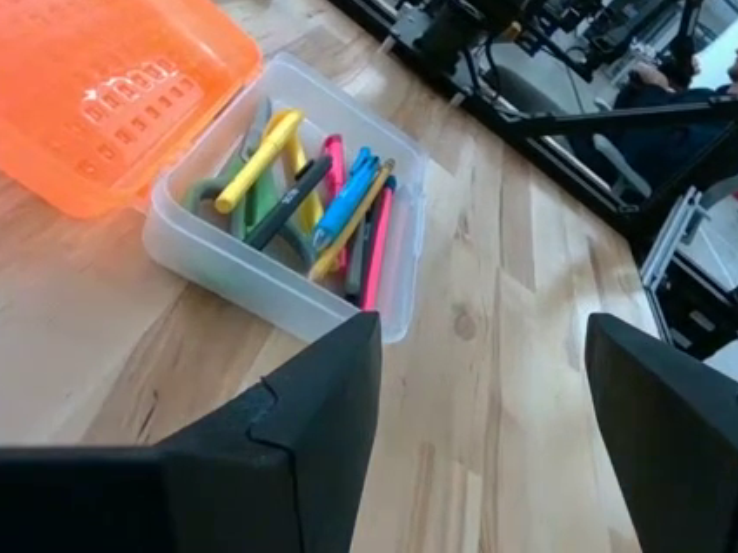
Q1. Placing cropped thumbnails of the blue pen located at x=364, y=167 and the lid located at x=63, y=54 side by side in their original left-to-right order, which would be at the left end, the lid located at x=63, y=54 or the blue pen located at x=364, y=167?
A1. the lid

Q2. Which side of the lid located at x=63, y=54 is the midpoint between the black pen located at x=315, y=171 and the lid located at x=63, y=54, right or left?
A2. right

